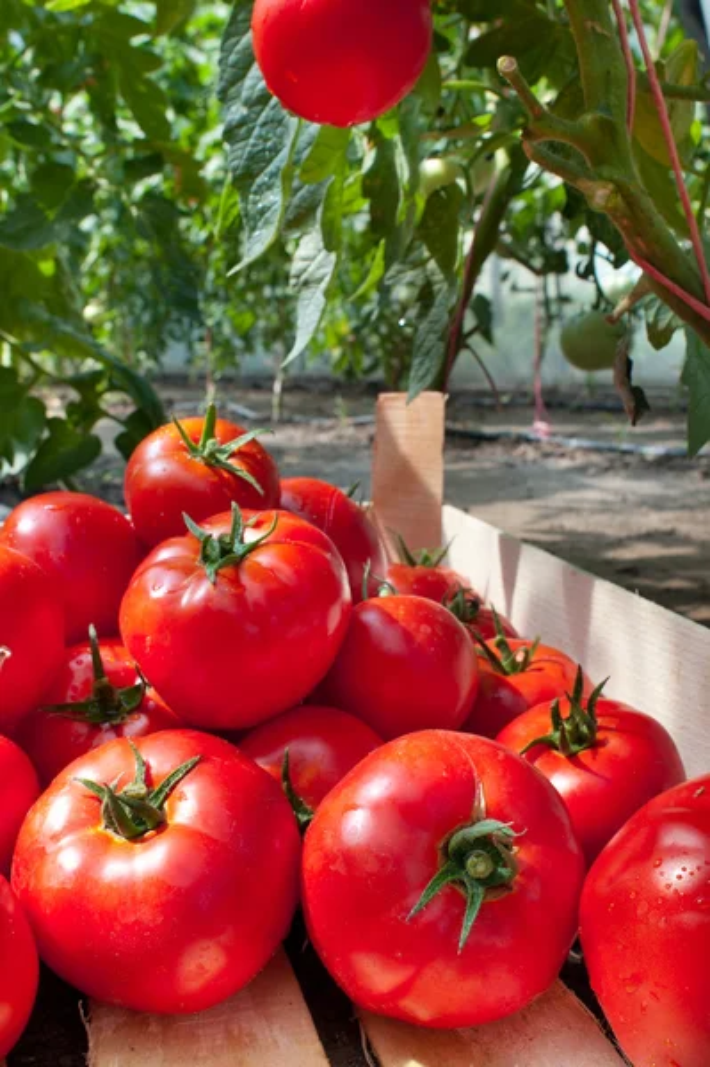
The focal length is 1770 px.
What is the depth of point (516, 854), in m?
0.523
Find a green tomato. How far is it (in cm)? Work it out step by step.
Location: (591, 342)
Endpoints: (563, 352), (625, 328)
Apparent span = √((625 - 563)² + (352 - 328)²) = 66 px
Physical span ≈ 6.1 cm
Distance from the camera = focal length · physical span / apparent span = 1770 · 6.1 / 66 = 163.6 cm
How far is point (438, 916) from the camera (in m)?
0.511
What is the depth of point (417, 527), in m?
0.960
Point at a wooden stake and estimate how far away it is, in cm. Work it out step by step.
Location: (410, 468)
Endpoints: (404, 393), (410, 546)
Apparent span = √((410 - 404)² + (546 - 393)²) = 153 px
Physical span ≈ 8.2 cm
Distance from the camera = focal length · physical span / apparent span = 1770 · 8.2 / 153 = 94.9 cm
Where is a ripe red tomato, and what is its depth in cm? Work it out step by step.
Location: (442, 881)
Endpoints: (435, 731), (449, 1026)
Apparent span = √((449 - 435)² + (1026 - 731)²) = 295 px
Physical span ≈ 8.7 cm
Distance from the camera = focal length · physical span / apparent span = 1770 · 8.7 / 295 = 52.2 cm
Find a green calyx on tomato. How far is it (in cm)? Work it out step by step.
Location: (474, 868)
Endpoints: (408, 922), (502, 822)
Apparent span = √((502 - 408)² + (922 - 822)²) = 137 px
Physical span ≈ 4.0 cm
Distance from the camera = focal length · physical span / apparent span = 1770 · 4.0 / 137 = 51.7 cm
